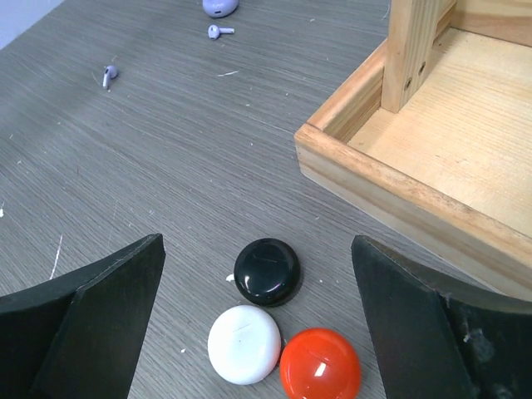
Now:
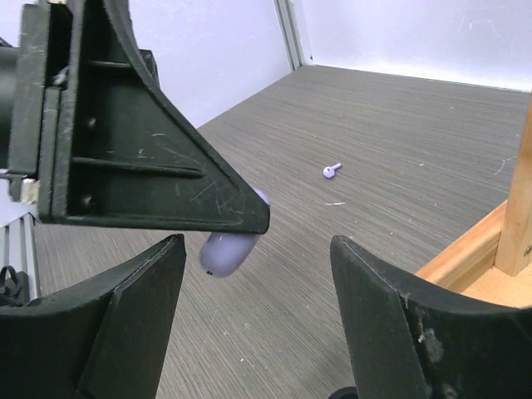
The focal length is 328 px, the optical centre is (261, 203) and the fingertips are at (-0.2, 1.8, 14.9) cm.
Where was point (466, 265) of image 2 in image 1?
[355, 105]
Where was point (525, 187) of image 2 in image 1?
[403, 6]
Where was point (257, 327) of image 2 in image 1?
[162, 211]
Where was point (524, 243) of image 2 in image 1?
[403, 74]
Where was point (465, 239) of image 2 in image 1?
[352, 79]
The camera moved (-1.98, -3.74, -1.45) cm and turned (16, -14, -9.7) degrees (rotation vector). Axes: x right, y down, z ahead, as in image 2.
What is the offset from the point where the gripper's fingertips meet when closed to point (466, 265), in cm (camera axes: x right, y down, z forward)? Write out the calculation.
Same point in image 1: (355, 105)
Lens distortion: small
With the camera's turn undone = (355, 105) rotated by (-16, 14, 9.7) degrees = (454, 219)
Shift in y = 219 − 265 = -46 px
Pixels from centre = 219 − 203 = 16 px
Depth = (focal length × move down − pixels from centre × move ahead) ÷ shift = (328 × (-3.74) − 16 × (-1.45)) ÷ (-46) = (-1226.72 − (-23.2)) ÷ (-46) = -1203.52 ÷ (-46) = 26.2 cm
Right of the camera ≈ 16.6 cm
Down from the camera ≈ 5.1 cm
From the fingertips = (right, down, depth) − fingertips = (16.6, 5.1, 26.2) − (-0.2, 1.8, 14.9) = (16.8, 3.3, 11.3) cm
Between the fingers? no
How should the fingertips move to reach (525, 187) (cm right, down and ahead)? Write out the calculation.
Same point in image 1: (403, 6)
Lens distortion: small
With the camera's turn undone = (403, 6) rotated by (-16, 14, 9.7) degrees = (514, 128)
Shift in y = 128 − 187 = -59 px
Pixels from centre = 128 − 203 = -75 px
Depth = (focal length × move down − pixels from centre × move ahead) ÷ shift = (328 × (-3.74) − (-75) × (-1.45)) ÷ (-59) = (-1226.72 − 108.75) ÷ (-59) = -1335.47 ÷ (-59) = 22.6 cm
Right of the camera ≈ 18.5 cm
Down from the camera ≈ -1.1 cm
From the fingertips = (right, down, depth) − fingertips = (18.5, -1.1, 22.6) − (-0.2, 1.8, 14.9) = (18.7, -2.9, 7.7) cm
Between the fingers? no
